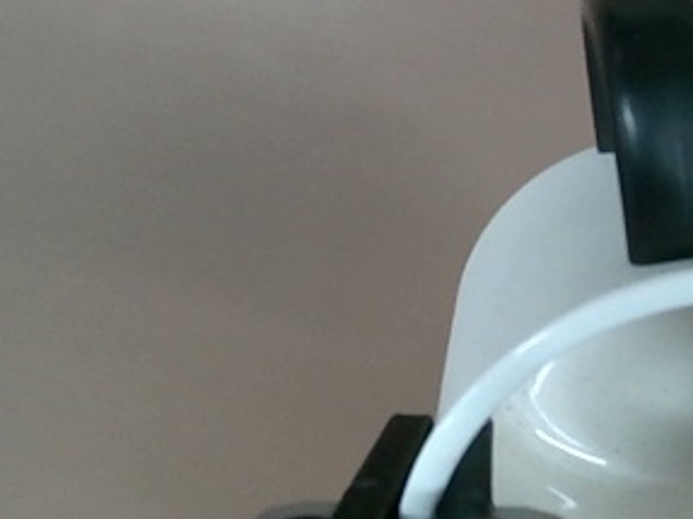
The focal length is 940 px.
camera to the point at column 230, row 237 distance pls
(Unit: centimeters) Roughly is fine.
52
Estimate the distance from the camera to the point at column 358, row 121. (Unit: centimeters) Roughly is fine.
49
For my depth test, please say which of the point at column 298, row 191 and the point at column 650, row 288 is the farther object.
point at column 298, row 191
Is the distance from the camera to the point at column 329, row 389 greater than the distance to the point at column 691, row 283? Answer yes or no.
Yes
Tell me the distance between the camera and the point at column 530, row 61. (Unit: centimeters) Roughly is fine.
46
